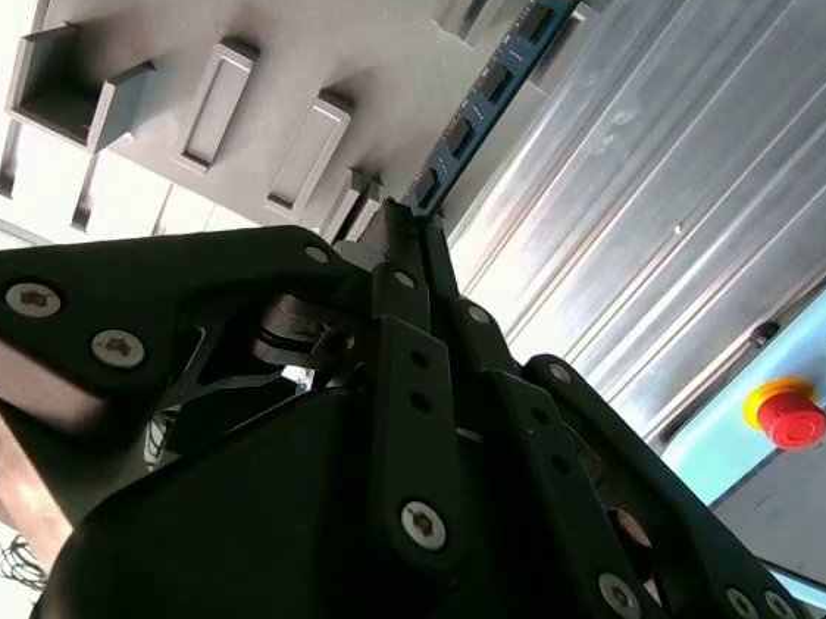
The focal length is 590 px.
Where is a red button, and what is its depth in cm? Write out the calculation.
Position in the image: (792, 421)
Endpoints: (771, 441), (812, 400)
Span in pixels = sqrt((812 - 771)^2 + (441 - 400)^2) = 58 px
Physical span: about 2.8 cm
Depth = focal length * physical span / span in pixels = 590 * 2.8 / 58 = 28.5 cm
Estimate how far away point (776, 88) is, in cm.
26.1
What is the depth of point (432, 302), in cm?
13.4
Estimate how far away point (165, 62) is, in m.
0.256
